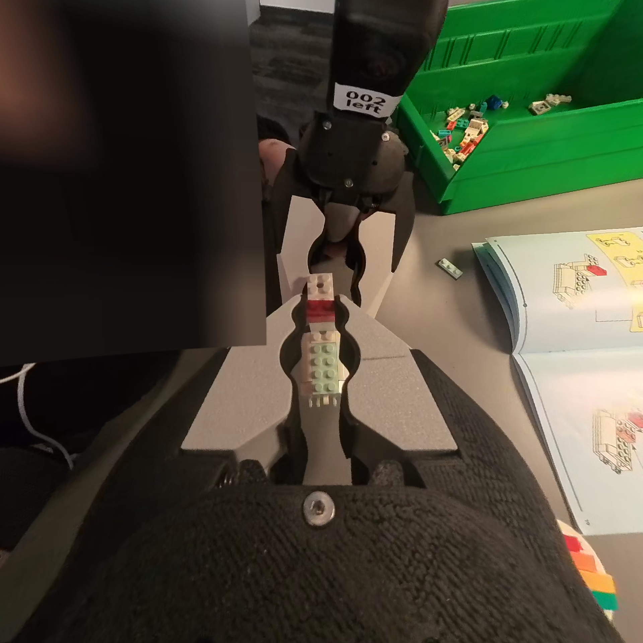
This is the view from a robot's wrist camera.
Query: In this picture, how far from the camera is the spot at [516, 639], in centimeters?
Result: 4 cm.
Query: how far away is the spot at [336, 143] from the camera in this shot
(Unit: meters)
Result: 0.18 m.
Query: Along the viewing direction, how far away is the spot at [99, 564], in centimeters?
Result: 5 cm.
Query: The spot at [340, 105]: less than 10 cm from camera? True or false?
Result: False.
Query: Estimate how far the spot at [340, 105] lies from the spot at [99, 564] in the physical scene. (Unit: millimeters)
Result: 225 mm.
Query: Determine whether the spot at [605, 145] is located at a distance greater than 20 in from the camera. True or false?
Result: False.
